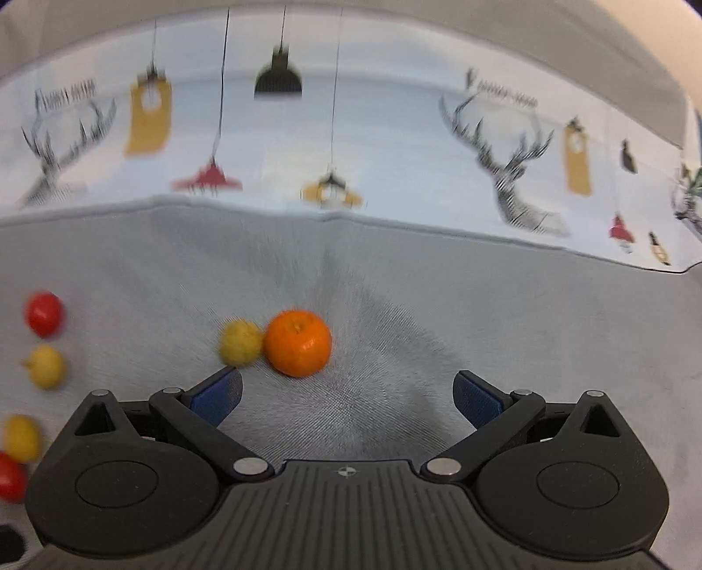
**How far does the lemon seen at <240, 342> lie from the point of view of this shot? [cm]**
Roughly 16.6 centimeters.

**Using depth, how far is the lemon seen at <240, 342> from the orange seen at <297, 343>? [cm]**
Roughly 3.1 centimeters.

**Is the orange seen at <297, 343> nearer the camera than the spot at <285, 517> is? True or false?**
False.

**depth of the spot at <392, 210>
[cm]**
Roughly 31.5 centimeters.

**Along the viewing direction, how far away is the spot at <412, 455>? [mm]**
Roughly 144 millimeters.

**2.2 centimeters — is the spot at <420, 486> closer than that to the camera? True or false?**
False.

